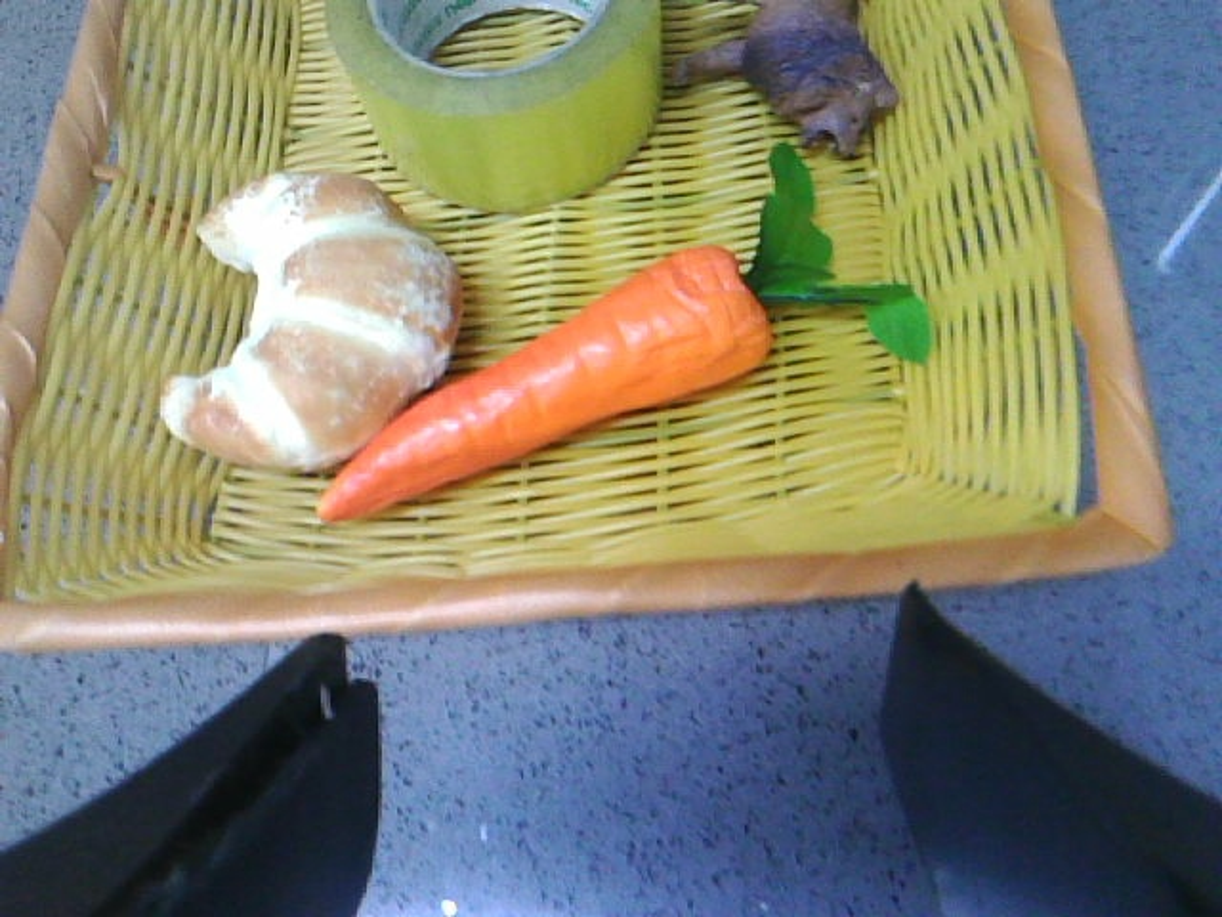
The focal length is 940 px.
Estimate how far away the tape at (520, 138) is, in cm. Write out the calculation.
Physical size ≈ 9.8 cm
Edges: (365, 106), (657, 106)
Size in the image = 657 - 365 = 292 px
Depth = focal length · physical size / size in the image = 940 · 9.8 / 292 = 31.5 cm
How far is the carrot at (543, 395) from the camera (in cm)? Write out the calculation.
Physical size ≈ 13.8 cm
Edges: (318, 509), (751, 292)
Size in the image = √((751 - 318)² + (509 - 292)²) = 484 px
Depth = focal length · physical size / size in the image = 940 · 13.8 / 484 = 26.8 cm
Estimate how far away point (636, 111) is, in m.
0.320
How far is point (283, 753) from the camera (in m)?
0.089
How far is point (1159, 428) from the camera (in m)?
0.296
